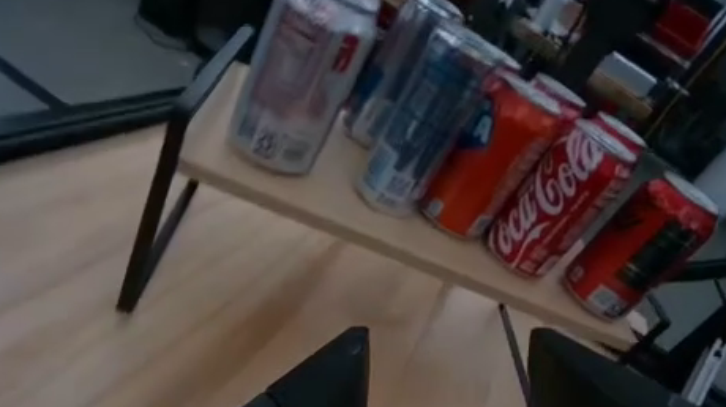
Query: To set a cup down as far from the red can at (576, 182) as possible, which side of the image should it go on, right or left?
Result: left
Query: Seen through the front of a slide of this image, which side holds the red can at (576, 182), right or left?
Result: right
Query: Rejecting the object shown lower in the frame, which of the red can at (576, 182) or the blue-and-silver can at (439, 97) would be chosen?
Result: the blue-and-silver can
